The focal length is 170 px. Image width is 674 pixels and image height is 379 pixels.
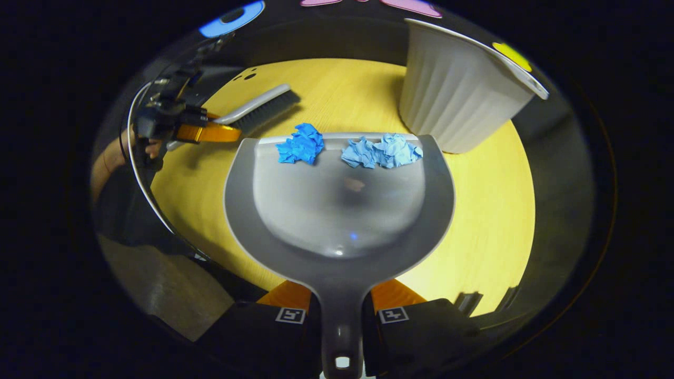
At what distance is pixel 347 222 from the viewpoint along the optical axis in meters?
0.16

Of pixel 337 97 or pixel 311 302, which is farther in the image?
pixel 337 97

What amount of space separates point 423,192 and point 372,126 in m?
0.12

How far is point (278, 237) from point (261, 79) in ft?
1.40

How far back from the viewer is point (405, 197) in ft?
0.52

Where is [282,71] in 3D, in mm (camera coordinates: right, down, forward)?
(-139, -345, 296)

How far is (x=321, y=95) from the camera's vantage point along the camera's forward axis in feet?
0.79

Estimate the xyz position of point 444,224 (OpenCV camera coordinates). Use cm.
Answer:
(8.6, 2.8, 11.4)

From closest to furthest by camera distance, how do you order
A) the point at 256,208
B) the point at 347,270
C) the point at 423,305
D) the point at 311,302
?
the point at 423,305 → the point at 311,302 → the point at 347,270 → the point at 256,208

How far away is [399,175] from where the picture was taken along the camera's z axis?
6.53 inches

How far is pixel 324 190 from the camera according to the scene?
0.17m

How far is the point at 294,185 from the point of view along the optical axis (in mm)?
169

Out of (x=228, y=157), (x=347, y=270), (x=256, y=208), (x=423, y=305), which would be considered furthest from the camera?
(x=228, y=157)

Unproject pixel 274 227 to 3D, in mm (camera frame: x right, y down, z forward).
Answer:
(-63, 37, 154)

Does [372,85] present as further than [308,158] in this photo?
Yes

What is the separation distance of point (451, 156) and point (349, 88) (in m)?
0.21

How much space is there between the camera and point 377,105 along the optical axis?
223 millimetres

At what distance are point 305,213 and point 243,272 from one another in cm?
12.7

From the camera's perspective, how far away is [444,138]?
160 millimetres

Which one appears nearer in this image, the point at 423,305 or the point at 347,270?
the point at 423,305

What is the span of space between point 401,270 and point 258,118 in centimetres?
23.7

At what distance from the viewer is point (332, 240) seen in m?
0.15

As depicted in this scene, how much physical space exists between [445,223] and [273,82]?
42.1cm
